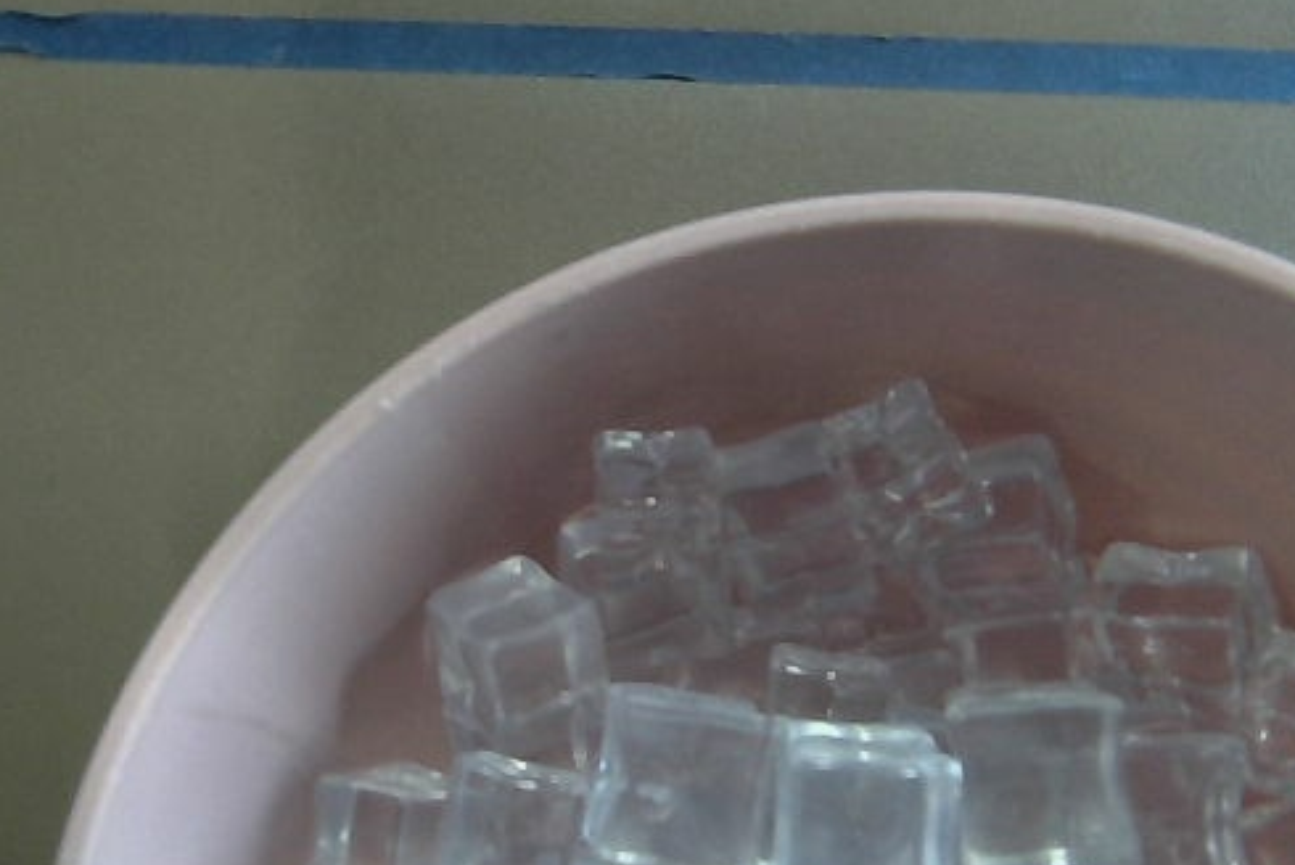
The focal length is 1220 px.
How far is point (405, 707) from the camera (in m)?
0.197
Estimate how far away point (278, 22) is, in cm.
24.2
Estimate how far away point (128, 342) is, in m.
0.240
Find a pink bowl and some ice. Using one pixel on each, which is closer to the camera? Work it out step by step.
Pink bowl: pixel (1222, 398), depth ≈ 15.9 cm
Ice: pixel (519, 638), depth ≈ 19.0 cm
Depths: 15.9 < 19.0
Answer: pink bowl
